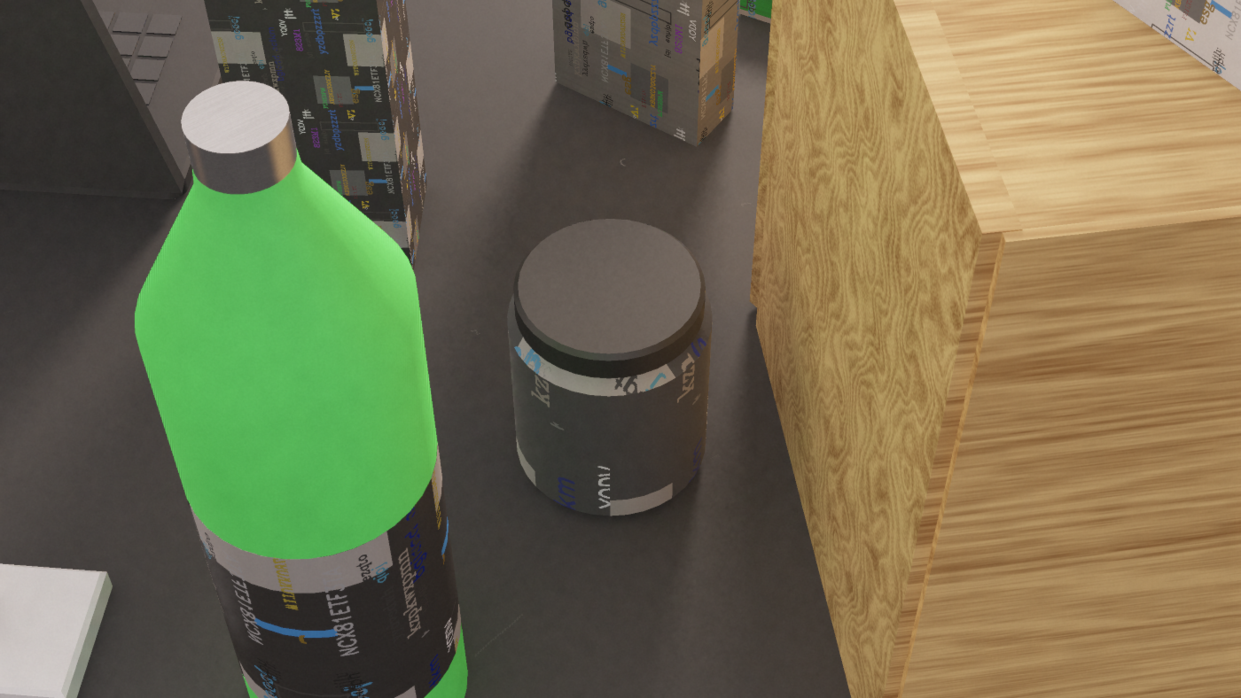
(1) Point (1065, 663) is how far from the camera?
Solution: ~26.4 inches
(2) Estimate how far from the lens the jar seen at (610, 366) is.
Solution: ~28.3 inches
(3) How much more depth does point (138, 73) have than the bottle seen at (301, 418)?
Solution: ~16.8 inches
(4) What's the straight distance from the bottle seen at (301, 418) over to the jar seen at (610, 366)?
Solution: ~7.8 inches
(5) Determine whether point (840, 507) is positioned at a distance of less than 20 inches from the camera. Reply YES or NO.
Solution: NO
